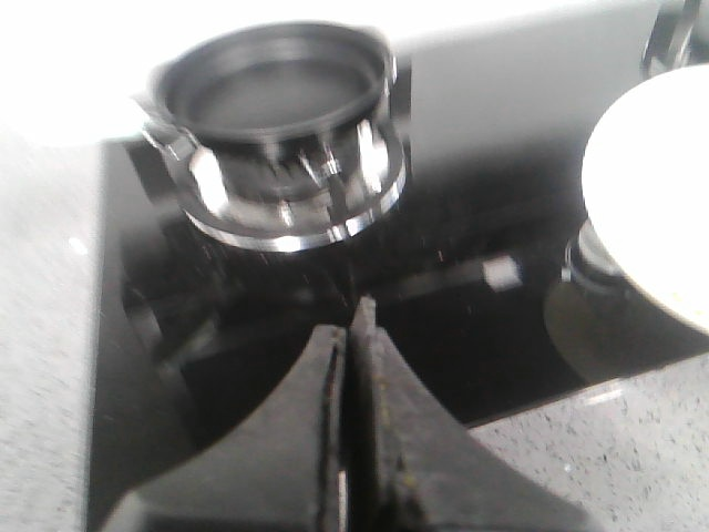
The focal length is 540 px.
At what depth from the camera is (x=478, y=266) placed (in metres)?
0.35

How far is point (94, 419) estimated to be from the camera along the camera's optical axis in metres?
0.29

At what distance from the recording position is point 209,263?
1.209ft

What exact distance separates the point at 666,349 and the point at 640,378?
0.087 feet

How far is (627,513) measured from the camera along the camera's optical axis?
0.791 ft

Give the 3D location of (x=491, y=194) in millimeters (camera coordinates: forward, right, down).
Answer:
(404, 101, -35)

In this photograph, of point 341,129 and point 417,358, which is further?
point 341,129

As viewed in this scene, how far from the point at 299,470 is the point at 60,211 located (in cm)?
43.2

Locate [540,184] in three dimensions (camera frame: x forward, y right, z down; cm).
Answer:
(40.9, 13.8, -4.3)

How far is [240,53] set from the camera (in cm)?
42.8

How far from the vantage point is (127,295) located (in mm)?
354

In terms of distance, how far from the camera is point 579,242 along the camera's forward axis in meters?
0.35

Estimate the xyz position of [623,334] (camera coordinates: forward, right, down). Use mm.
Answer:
(308, 150, 52)

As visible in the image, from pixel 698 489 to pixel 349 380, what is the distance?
0.727 ft

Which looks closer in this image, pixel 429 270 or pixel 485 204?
pixel 429 270

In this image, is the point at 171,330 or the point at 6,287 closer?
the point at 171,330

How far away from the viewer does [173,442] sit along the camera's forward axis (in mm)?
276

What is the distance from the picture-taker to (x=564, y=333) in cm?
31.0

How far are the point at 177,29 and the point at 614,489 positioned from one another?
0.58 m

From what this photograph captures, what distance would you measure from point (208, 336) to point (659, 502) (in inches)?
9.60

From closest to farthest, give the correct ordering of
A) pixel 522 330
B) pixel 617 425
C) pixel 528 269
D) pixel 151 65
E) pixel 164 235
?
1. pixel 617 425
2. pixel 522 330
3. pixel 528 269
4. pixel 164 235
5. pixel 151 65

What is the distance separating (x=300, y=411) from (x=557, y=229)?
32.7 cm

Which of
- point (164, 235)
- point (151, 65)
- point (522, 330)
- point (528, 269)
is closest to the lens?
point (522, 330)
